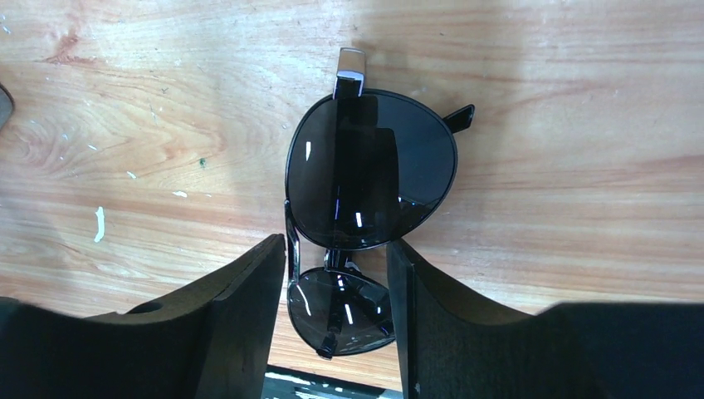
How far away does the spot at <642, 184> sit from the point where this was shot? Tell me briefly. Approximately 0.113 m.
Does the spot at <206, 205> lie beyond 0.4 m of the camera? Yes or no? no
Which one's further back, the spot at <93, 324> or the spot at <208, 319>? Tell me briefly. That's the spot at <208, 319>.
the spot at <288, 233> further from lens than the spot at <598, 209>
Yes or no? yes
